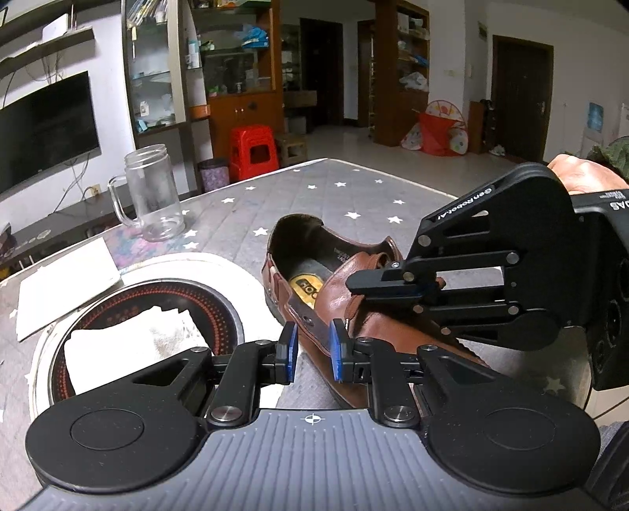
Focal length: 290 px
How much farther the starred worktop at <315, 185> is than the spot at <497, 281> from the camera: 0.27 m.
The estimated depth of the spot at <357, 172> from the camera is 0.65 m.
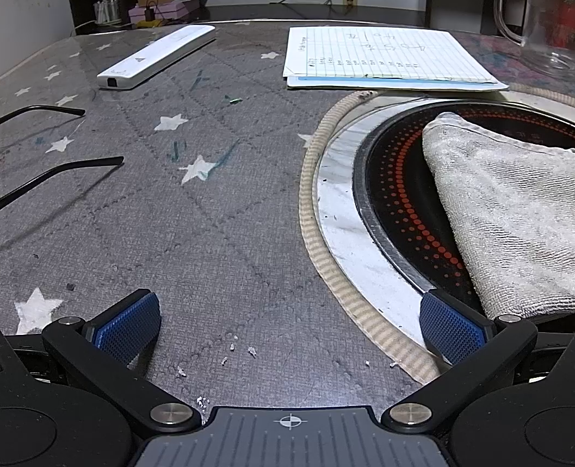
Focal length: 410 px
How much farther the jar at <556, 4> is than the table at <211, 222> from the camera: 0.09 m.
The estimated depth of the cloth at <553, 222> from the camera is 0.17 m.
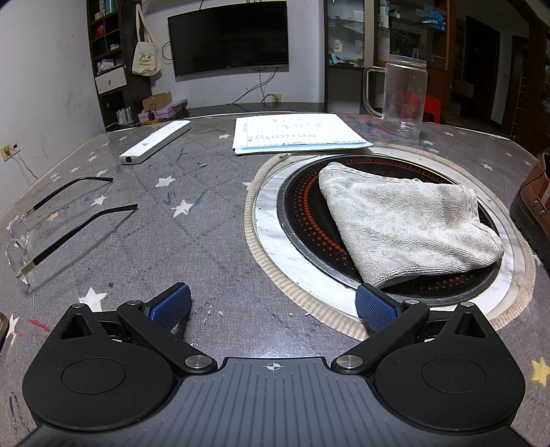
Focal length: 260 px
How much farther the white bar at <155, 141> is than the spot at <191, 244> from the camera: 0.17 m.
The estimated depth of the folded grey cloth at <406, 220> from the camera is 0.20 m.
